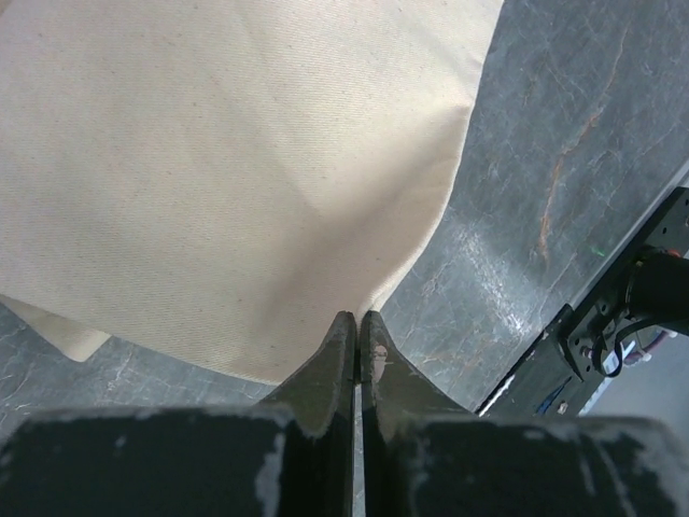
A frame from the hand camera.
How far is the surface at (300, 100) from where the picture was taken? (in centimeters)
=> 19.2 centimetres
Distance of the surface at (186, 133) from the lens? (in centimeters)
=> 18.3 centimetres
In terms of distance from the camera, does the surface at (572, 375) exceed the surface at (86, 49)? Yes or no?
=> yes
Tell me how much more distant the surface at (600, 144) is than the surface at (265, 355). (in centimeters)
=> 15.3 centimetres
The surface at (292, 29) is how far from the camera? (in centimeters)
=> 18.6 centimetres
